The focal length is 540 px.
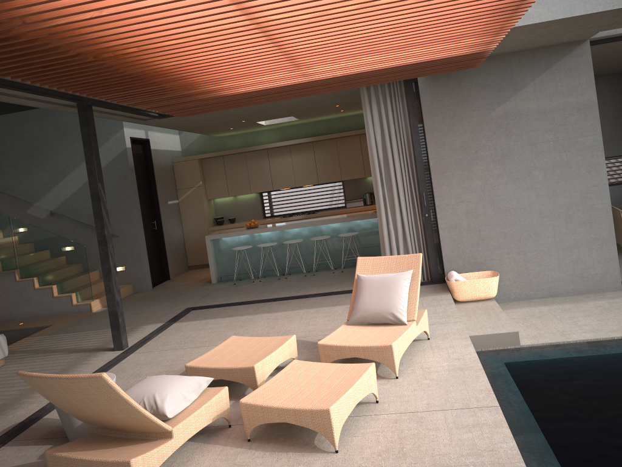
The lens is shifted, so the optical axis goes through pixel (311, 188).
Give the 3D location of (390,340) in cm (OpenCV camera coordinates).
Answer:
(66, 126, 445)

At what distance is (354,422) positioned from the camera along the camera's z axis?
3.71m

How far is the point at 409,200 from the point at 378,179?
54 cm

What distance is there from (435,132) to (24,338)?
21.3 feet

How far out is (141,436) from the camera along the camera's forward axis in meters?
3.46

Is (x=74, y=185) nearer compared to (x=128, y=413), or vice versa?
(x=128, y=413)

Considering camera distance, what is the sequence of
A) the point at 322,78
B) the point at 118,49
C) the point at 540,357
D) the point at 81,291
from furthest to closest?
1. the point at 81,291
2. the point at 322,78
3. the point at 540,357
4. the point at 118,49

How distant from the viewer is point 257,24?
3.55 metres

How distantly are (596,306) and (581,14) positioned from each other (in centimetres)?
340

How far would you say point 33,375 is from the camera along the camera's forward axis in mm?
3127

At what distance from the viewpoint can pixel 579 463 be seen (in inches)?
133

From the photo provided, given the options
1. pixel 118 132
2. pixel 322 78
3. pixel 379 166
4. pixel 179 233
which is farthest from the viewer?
pixel 179 233

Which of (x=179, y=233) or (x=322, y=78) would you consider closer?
(x=322, y=78)

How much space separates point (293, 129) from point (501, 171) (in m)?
6.15

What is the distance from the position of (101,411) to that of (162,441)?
42 centimetres

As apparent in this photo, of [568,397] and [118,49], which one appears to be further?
[568,397]

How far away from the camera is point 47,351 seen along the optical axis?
22.2 ft

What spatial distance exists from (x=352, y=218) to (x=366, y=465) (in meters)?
6.55

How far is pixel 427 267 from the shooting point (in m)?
7.65

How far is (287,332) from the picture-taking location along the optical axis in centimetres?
617

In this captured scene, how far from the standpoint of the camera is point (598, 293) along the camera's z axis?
6976 mm

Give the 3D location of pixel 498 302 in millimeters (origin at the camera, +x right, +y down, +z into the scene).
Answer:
(2517, 1526, 7187)

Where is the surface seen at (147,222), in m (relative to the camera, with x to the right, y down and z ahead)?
(-3.32, 0.70, 10.93)
